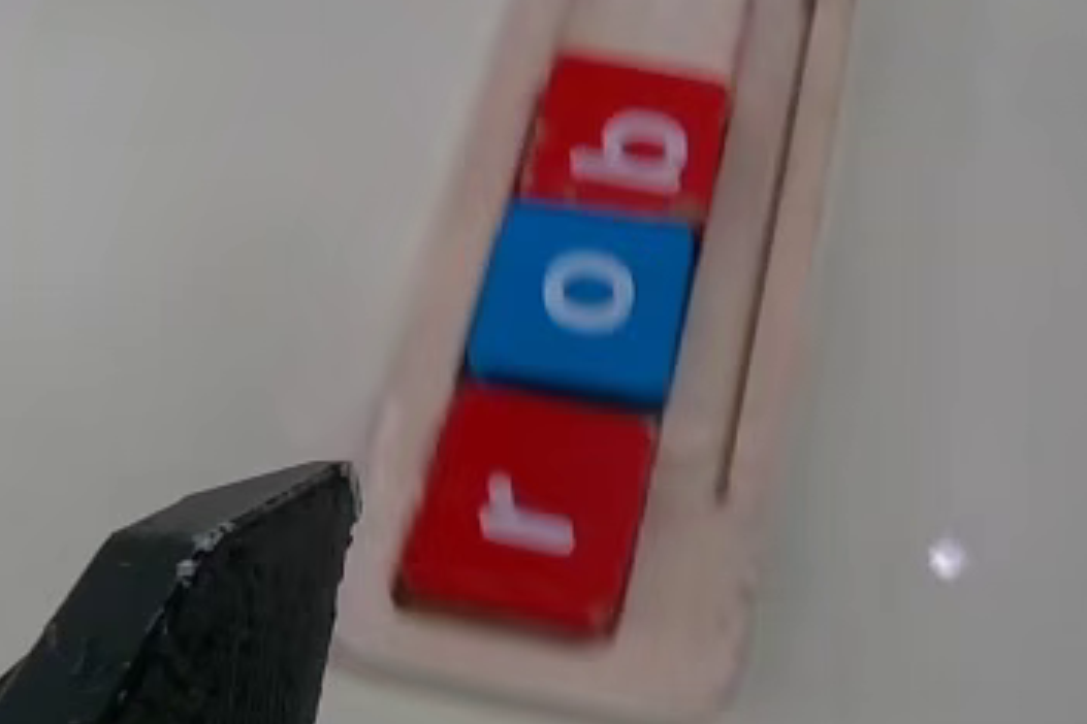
**Question:** Estimate how far from the lens the small blue letter block is.
a) 18.9 cm
b) 11.8 cm
**Answer:** a

**Question:** To pick up the small blue letter block, how wide is it across?
a) 13.0 cm
b) 5.0 cm
c) 3.1 cm
d) 8.1 cm
**Answer:** c

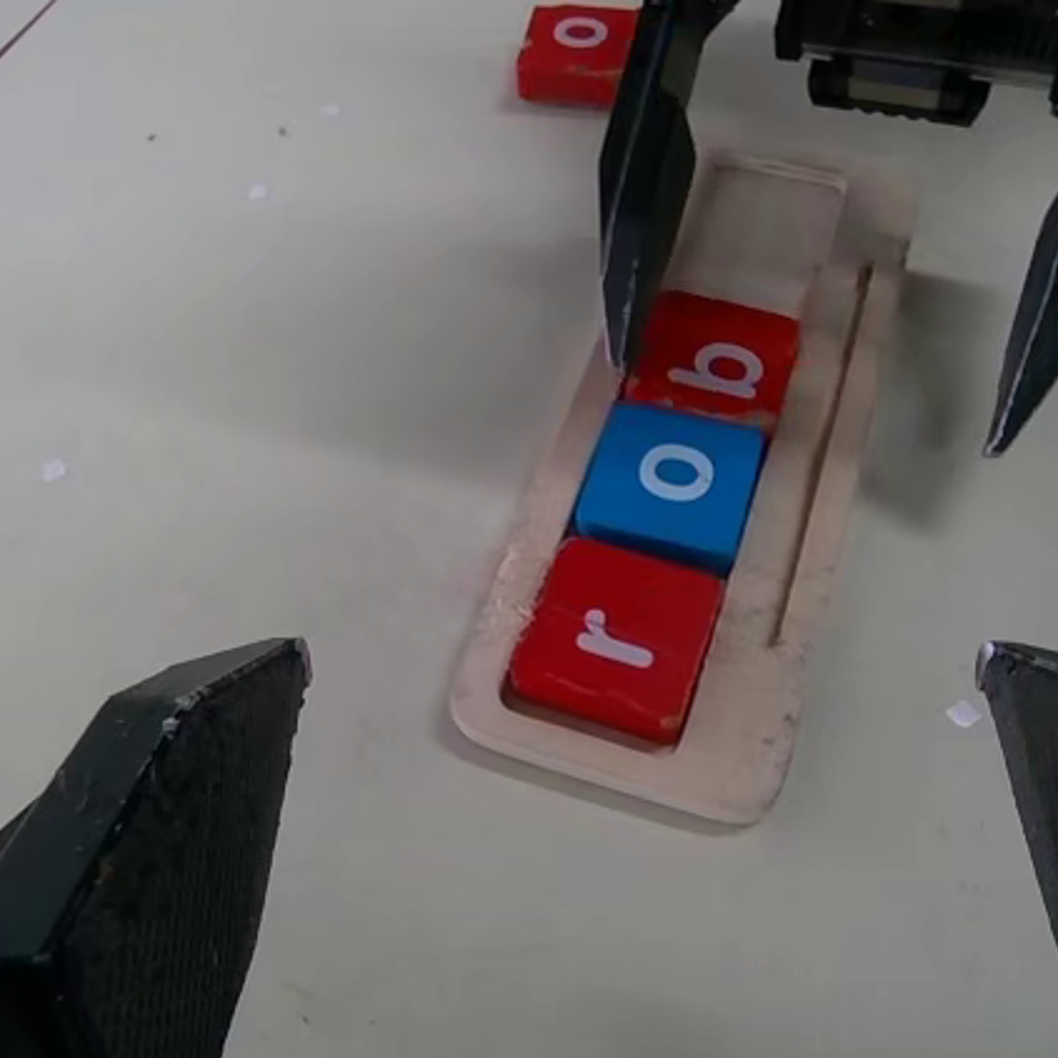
**Question:** Estimate how far from the lens the small blue letter block is.
a) 18.8 cm
b) 12.3 cm
**Answer:** a

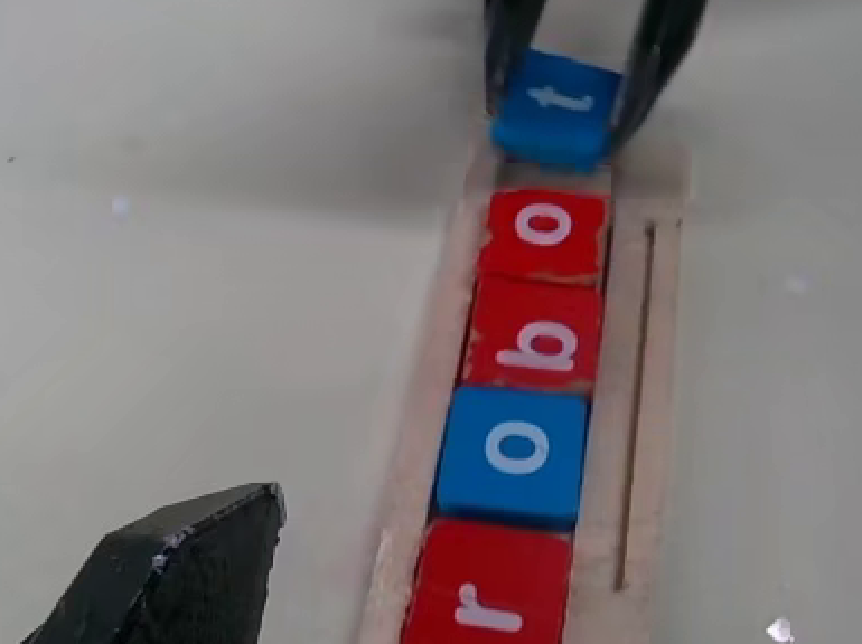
**Question:** Estimate how far from the lens the small blue letter block near (511, 466) is.
a) 69.1 cm
b) 130.2 cm
c) 19.5 cm
d) 36.7 cm
**Answer:** c

